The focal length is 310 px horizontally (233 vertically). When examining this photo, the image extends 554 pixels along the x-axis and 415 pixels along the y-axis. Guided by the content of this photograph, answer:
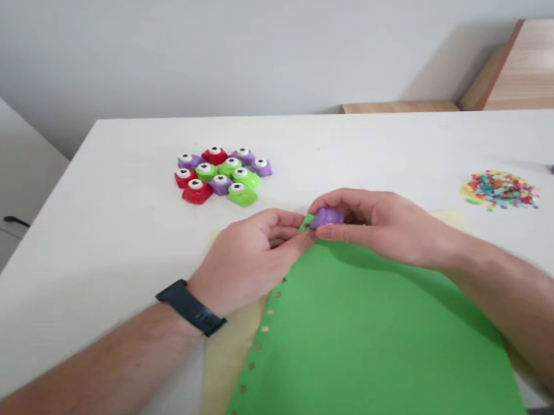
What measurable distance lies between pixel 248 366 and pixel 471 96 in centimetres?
111.7

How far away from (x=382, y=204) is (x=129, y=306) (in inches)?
10.10

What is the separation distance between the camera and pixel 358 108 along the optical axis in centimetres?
100.0

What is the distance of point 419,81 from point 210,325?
106.1cm

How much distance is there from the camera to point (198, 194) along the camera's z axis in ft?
1.265

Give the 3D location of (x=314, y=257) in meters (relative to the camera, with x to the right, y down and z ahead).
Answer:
(0.040, 0.068, 0.322)

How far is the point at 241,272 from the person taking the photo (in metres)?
0.249

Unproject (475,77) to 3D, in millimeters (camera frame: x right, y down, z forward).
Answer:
(615, -534, 869)

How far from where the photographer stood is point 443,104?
101.9 cm

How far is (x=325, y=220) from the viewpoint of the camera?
0.299 meters

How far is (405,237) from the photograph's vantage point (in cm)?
23.9

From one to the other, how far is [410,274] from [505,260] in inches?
3.94

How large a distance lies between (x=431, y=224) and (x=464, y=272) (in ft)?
0.181

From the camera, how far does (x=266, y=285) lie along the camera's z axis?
0.256 meters

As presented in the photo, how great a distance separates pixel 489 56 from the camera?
0.808 meters

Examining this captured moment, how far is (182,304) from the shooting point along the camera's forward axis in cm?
23.7

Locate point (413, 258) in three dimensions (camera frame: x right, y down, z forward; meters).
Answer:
(0.110, 0.054, 0.241)
